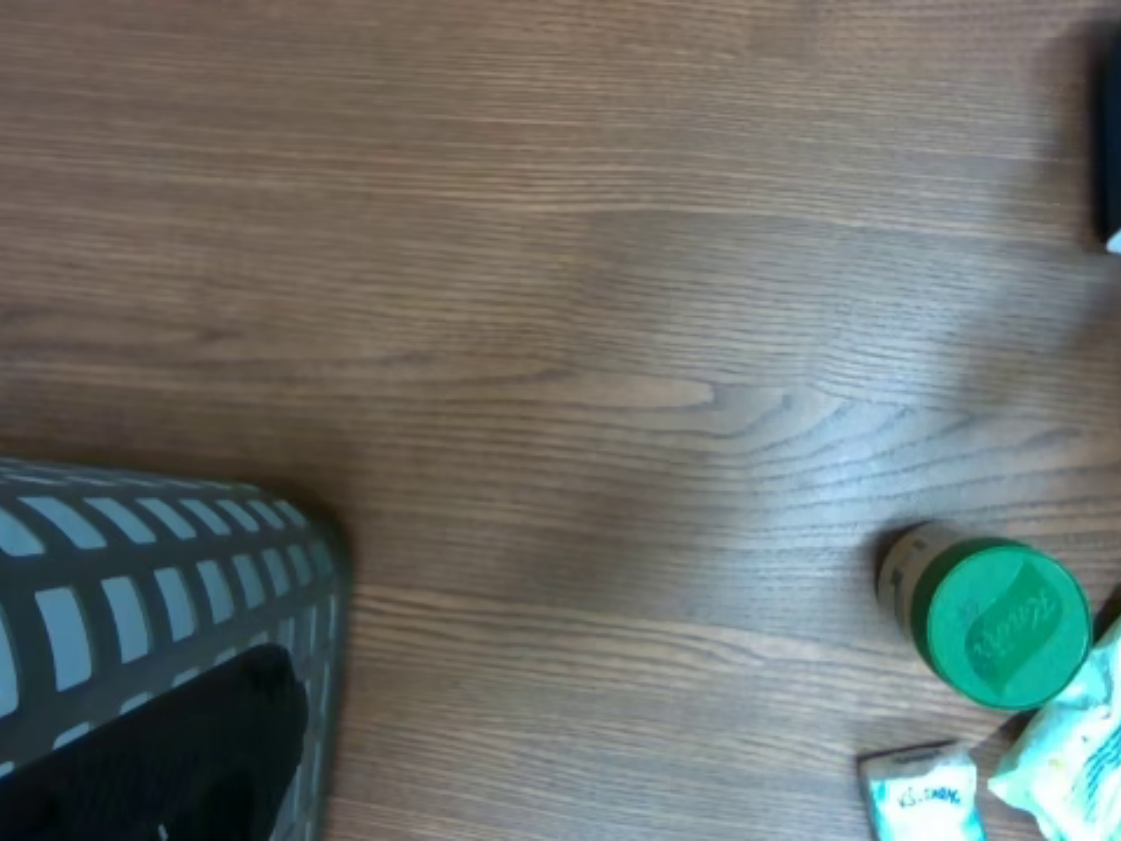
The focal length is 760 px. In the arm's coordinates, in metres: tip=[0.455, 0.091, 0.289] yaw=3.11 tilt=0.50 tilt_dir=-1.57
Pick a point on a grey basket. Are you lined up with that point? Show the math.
Grey basket: at (113, 575)
Where the gripper would land: (678, 514)
Offset right in the image ≈ -0.151 m
Offset up in the image ≈ -0.005 m
Image right, in the arm's axes = (cos(yaw), sin(yaw)) = (cos(3.11), sin(3.11)) = (-1.000, 0.032)
Image up, in the arm's axes = (-sin(yaw), cos(yaw)) = (-0.032, -1.000)
Move = offset right · image right + offset up · image up = -0.151 · (-1.000, 0.032) + (-0.005) · (-0.032, -1.000) = (0.151, 0.000) m
Target = tip + move = (0.455, 0.091) + (0.151, 0.000) = (0.606, 0.091) m
Distance to move = √(0.151² + 0.000²) = 0.151 m
Lined up (within 0.02 m)? 0.151 ≥ 0.02, so no
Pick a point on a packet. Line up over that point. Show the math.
Packet: at (921, 779)
Where the gripper would land: (678, 514)
Offset right in the image ≈ 0.115 m
Offset up in the image ≈ -0.119 m
Image right, in the arm's axes = (cos(yaw), sin(yaw)) = (cos(3.11), sin(3.11)) = (-1.000, 0.032)
Image up, in the arm's axes = (-sin(yaw), cos(yaw)) = (-0.032, -1.000)
Move = offset right · image right + offset up · image up = 0.115 · (-1.000, 0.032) + (-0.119) · (-0.032, -1.000) = (-0.111, 0.123) m
Target = tip + move = (0.455, 0.091) + (-0.111, 0.123) = (0.344, 0.214) m
Distance to move = √((-0.111)² + 0.123²) = 0.166 m
Already lined up (within 0.02 m)? 0.166 ≥ 0.02, so no
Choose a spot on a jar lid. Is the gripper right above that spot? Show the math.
Jar lid: at (1005, 631)
Where the gripper would land: (678, 514)
Offset right in the image ≈ 0.129 m
Offset up in the image ≈ -0.037 m
Image right, in the arm's axes = (cos(yaw), sin(yaw)) = (cos(3.11), sin(3.11)) = (-1.000, 0.032)
Image up, in the arm's axes = (-sin(yaw), cos(yaw)) = (-0.032, -1.000)
Move = offset right · image right + offset up · image up = 0.129 · (-1.000, 0.032) + (-0.037) · (-0.032, -1.000) = (-0.128, 0.041) m
Target = tip + move = (0.455, 0.091) + (-0.128, 0.041) = (0.327, 0.132) m
Distance to move = √((-0.128)² + 0.041²) = 0.134 m
Lined up (within 0.02 m)? 0.134 ≥ 0.02, so no
